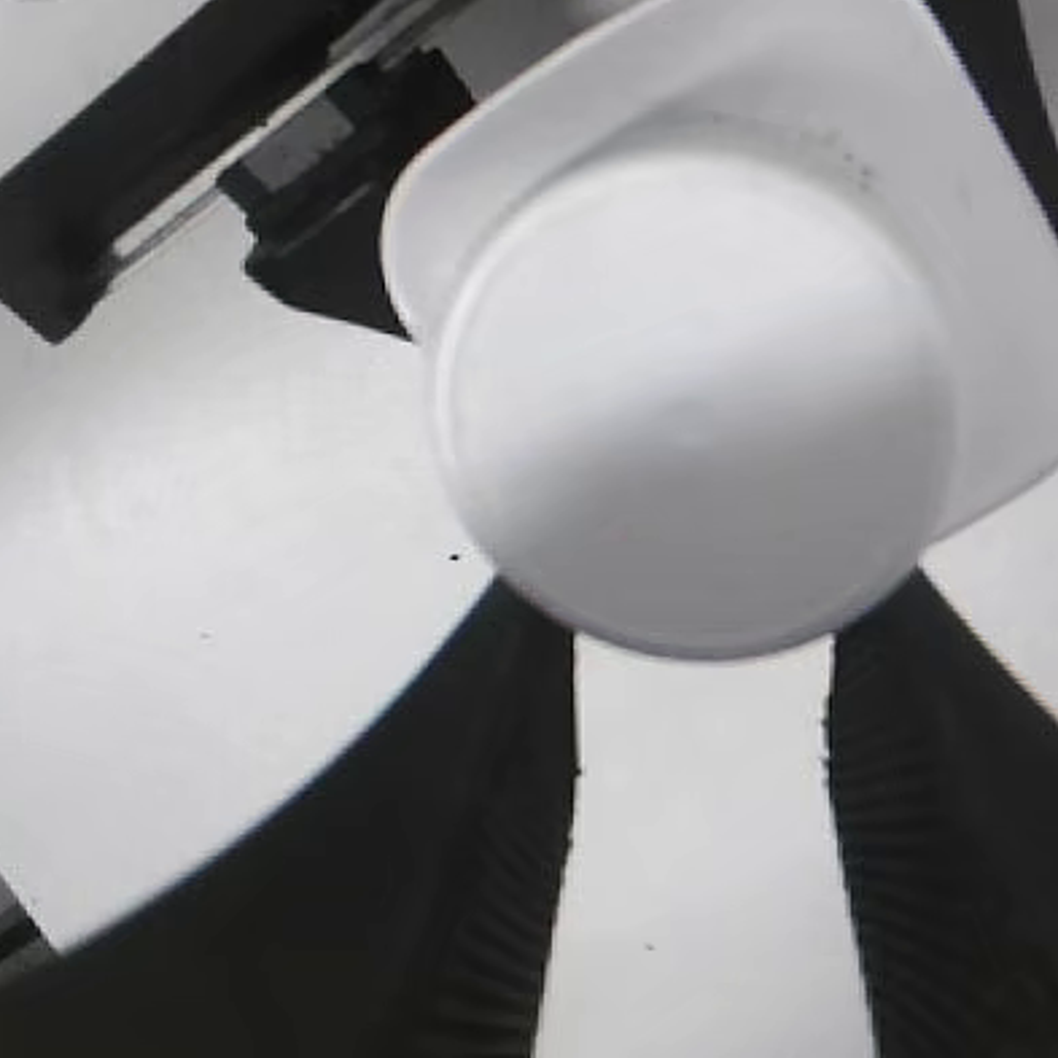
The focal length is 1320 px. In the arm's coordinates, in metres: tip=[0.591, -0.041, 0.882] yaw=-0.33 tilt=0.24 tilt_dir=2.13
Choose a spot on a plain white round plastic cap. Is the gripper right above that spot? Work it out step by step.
Plain white round plastic cap: pixel (698, 405)
Going straight down, the gripper lands at: (810, 349)
Offset right in the image ≈ 0.003 m
Offset up in the image ≈ 0.028 m, after correcting for the viewing angle (in raw pixels, the point is below the landing spot)
Image right, in the arm's axes = (cos(yaw), sin(yaw)) = (cos(-0.33), sin(-0.33)) = (0.946, -0.324)
Image up, in the arm's axes = (-sin(yaw), cos(yaw)) = (0.324, 0.946)
Move = offset right × image right + offset up × image up = 0.003 × (0.946, -0.324) + 0.028 × (0.324, 0.946) = (0.012, 0.026) m
Goal = tip + move = (0.591, -0.041) + (0.012, 0.026) = (0.603, -0.015) m
Distance to move = √(0.012² + 0.026²) = 0.029 m
Lined up (within 0.02 m)? 0.029 ≥ 0.02, so no
